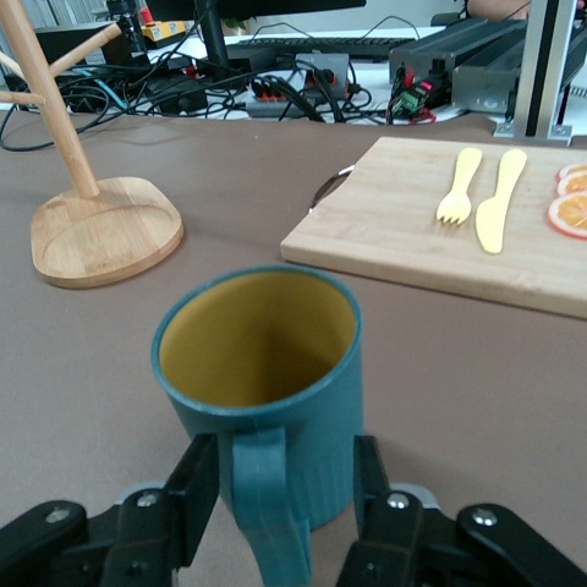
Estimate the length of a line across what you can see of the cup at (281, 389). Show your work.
Physical size ≈ 11.9 cm
Edge pixels: (223, 276), (344, 508)
Size in pixels = √((344 − 223)² + (508 − 276)²) = 262 px
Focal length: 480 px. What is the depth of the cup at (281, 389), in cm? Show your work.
Distance = focal length × physical size ÷ size in pixels = 480 × 11.9 ÷ 262 = 21.8 cm
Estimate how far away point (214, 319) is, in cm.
21.6
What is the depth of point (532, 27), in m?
0.458
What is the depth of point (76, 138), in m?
0.493
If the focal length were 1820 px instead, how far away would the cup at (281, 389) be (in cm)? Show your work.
Distance = focal length × physical size ÷ size in pixels = 1820 × 11.9 ÷ 262 = 82.7 cm
